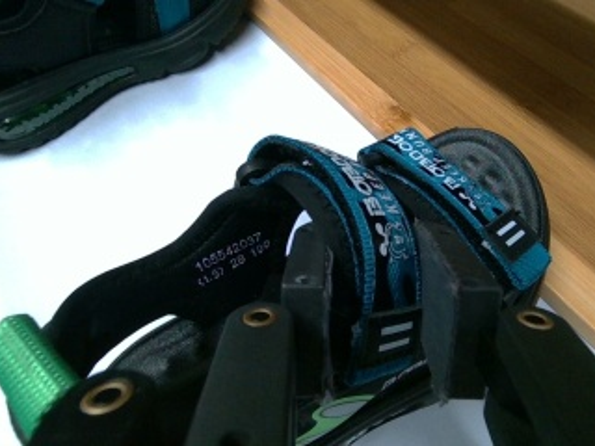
1. please estimate depth for pixel (365, 406)
(Unit: meters) Digits only.
0.098
2. Which is further off, pixel (365, 342) or pixel (480, 75)?
pixel (480, 75)
3. From where the camera stands, is pixel (289, 127) or the strap at pixel (376, 231) closer?
strap at pixel (376, 231)
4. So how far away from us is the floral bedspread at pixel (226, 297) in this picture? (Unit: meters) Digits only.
No floral bedspread in this image.
